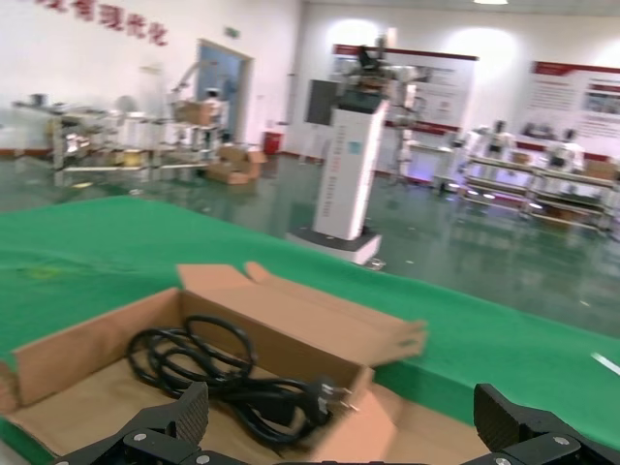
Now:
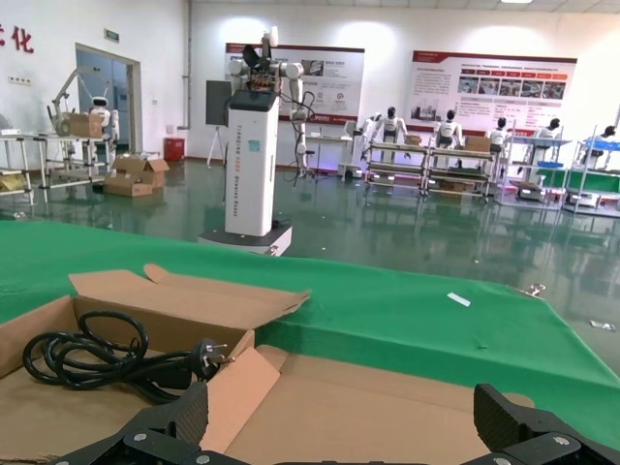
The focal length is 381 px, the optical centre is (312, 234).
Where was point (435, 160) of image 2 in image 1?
[544, 182]
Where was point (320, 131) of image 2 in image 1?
[417, 139]
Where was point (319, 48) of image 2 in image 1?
[428, 54]
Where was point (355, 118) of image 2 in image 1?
[456, 129]
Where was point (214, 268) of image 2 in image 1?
[314, 276]
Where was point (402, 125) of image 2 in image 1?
[509, 141]
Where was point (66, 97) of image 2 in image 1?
[185, 87]
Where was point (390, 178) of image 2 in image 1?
[488, 197]
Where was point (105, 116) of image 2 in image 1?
[215, 107]
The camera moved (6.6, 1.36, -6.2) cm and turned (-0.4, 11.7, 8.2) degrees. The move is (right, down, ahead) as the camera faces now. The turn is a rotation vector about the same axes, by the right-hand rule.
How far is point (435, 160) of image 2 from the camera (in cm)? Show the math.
Match in image 1: (544, 182)
Lens distortion: small
Without the rotation = (544, 182) rotated by (0.4, -11.7, -8.2) degrees = (440, 160)
Shift in x = 440 - 435 = 5 px, too small to triangulate
Depth by eye ~ 582.8 cm
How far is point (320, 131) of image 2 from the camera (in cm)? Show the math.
Match in image 1: (417, 139)
Lens distortion: small
Without the rotation = (417, 139) rotated by (0.4, -11.7, -8.2) degrees = (323, 131)
Shift in x = 323 - 320 = 3 px, too small to triangulate
Depth by eye ~ 643.0 cm
